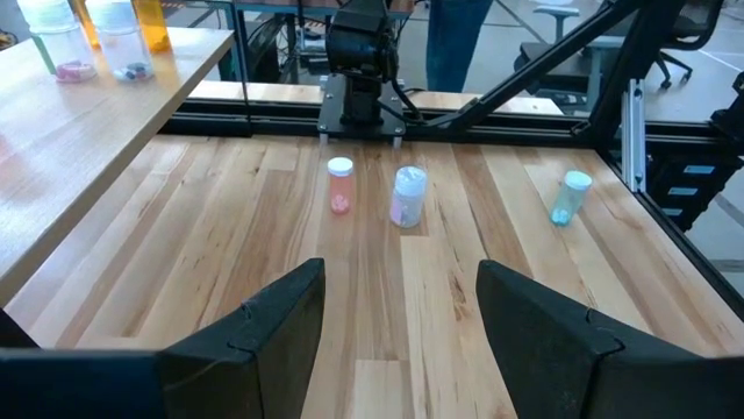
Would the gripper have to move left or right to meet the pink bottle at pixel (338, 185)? Left.
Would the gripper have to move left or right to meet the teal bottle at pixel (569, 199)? Right.
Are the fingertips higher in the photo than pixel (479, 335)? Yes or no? Yes.
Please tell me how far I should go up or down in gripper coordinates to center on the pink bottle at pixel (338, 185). Down: 0.055 meters.
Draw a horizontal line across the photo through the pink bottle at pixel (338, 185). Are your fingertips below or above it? Below.
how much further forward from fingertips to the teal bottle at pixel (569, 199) 0.299 meters.
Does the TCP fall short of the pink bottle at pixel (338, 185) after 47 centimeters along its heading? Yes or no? No.
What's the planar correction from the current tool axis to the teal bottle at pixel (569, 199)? Right: 0.204 meters, down: 0.072 meters.
